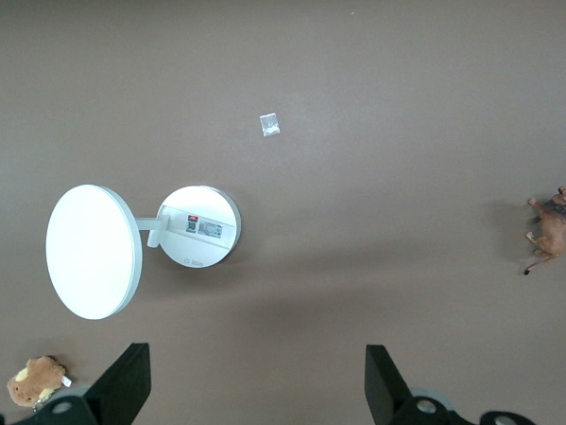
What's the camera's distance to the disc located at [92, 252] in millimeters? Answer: 313
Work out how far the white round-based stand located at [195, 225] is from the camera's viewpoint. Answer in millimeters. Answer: 526
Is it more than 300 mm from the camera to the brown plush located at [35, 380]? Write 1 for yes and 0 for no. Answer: 1
